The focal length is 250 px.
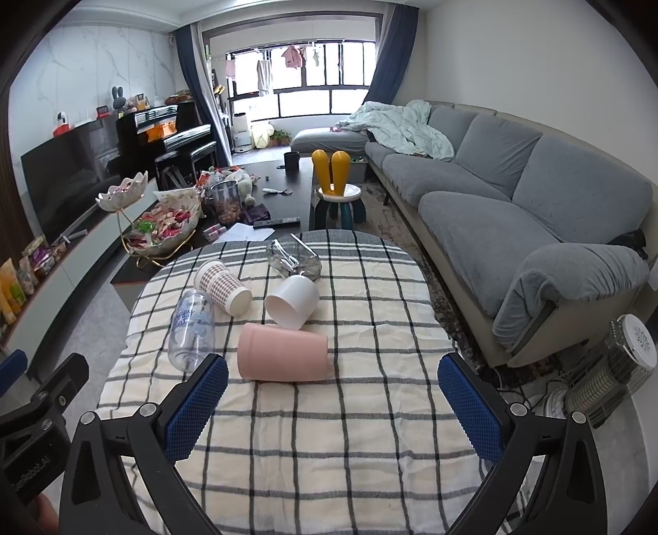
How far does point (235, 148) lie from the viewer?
12.915 feet

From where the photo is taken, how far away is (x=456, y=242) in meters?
0.808

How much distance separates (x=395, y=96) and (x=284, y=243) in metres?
3.268

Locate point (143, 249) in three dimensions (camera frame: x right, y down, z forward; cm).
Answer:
(-55.9, -10.1, 59.2)

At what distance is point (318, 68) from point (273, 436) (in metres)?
4.943

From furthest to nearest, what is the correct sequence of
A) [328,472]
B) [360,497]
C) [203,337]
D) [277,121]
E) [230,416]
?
[277,121] > [203,337] > [230,416] > [328,472] > [360,497]

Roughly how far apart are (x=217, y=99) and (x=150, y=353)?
4502mm

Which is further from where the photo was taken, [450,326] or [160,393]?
[450,326]

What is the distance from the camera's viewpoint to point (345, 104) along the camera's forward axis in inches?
150.32

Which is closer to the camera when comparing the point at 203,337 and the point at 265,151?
the point at 203,337

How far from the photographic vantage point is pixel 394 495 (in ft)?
0.653

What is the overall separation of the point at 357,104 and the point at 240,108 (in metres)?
2.166

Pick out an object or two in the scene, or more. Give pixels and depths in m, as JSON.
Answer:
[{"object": "checked tablecloth", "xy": [329, 432], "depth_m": 0.264}]

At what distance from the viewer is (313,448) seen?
24.8 centimetres

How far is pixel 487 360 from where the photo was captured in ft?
2.204

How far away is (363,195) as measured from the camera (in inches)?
79.45

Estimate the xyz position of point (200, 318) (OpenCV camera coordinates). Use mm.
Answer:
(-187, 50, 322)

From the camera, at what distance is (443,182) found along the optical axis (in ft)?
3.825
